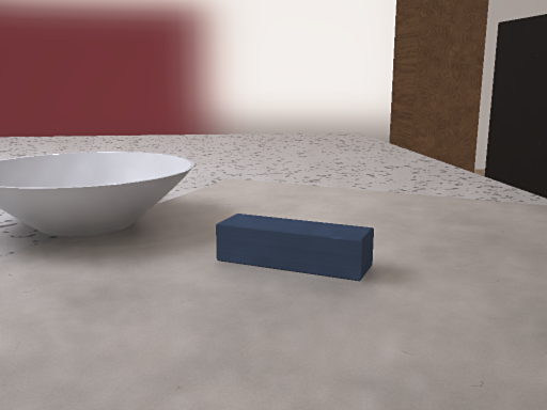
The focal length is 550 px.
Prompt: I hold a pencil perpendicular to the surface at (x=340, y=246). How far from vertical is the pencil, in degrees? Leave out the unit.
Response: 90

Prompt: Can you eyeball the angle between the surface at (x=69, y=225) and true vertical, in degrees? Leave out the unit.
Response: 50

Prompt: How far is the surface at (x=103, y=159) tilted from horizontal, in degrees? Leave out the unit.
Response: 48

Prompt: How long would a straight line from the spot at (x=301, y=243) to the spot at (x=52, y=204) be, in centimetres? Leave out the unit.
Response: 14.8

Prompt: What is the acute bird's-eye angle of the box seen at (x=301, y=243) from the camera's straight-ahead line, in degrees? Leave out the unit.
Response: 67

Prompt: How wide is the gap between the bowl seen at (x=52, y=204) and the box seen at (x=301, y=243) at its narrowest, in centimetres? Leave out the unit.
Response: 5.1

